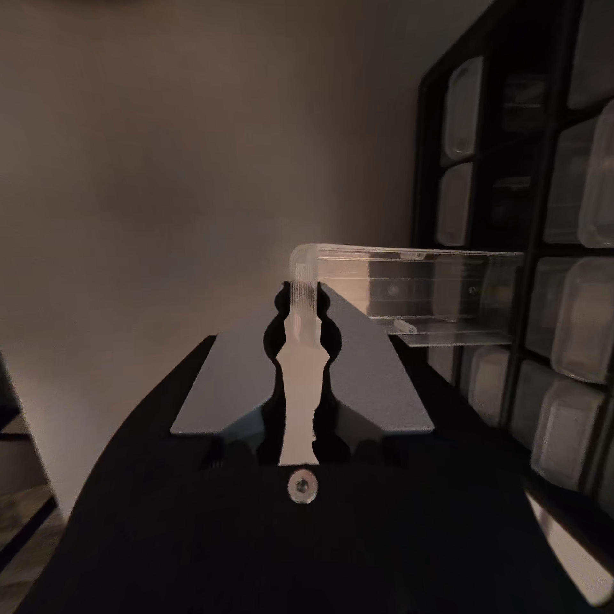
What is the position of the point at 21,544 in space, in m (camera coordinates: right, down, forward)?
(-0.600, 0.501, 0.542)

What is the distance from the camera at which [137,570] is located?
40 mm

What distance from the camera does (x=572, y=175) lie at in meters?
0.120

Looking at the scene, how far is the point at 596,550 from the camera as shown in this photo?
0.367 ft

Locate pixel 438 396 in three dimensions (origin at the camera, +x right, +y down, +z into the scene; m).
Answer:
(0.037, 0.025, 0.072)

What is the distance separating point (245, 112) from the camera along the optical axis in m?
0.200

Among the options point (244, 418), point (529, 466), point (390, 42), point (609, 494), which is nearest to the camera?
point (244, 418)

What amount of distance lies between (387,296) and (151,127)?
0.710 ft

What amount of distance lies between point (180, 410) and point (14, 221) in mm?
244

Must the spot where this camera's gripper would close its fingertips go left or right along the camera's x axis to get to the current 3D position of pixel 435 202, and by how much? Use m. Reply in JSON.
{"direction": "right", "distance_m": 0.111}

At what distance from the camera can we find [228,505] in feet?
0.156

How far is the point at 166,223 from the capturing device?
0.691 ft

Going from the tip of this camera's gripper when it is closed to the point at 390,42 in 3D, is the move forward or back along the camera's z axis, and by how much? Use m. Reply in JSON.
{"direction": "forward", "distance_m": 0.050}

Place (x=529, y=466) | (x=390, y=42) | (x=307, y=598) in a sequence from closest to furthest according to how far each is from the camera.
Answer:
(x=307, y=598) → (x=529, y=466) → (x=390, y=42)

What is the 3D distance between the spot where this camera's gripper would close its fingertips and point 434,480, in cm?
11.4

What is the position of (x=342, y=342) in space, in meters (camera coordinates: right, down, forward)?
(0.013, 0.013, 0.092)

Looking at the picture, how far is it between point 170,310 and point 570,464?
0.279 metres

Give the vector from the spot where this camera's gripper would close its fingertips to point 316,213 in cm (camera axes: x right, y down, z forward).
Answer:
(1.0, -6.9, 7.3)

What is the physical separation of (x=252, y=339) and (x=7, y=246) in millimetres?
242

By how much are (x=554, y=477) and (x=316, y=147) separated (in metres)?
0.263

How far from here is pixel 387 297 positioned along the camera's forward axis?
0.184 meters

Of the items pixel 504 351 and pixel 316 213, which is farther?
pixel 316 213

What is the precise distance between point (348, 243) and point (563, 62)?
0.152m

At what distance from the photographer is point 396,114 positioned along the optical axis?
0.216 metres

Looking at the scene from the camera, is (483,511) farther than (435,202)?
No

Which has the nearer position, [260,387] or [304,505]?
[304,505]

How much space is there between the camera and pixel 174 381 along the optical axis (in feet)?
0.254
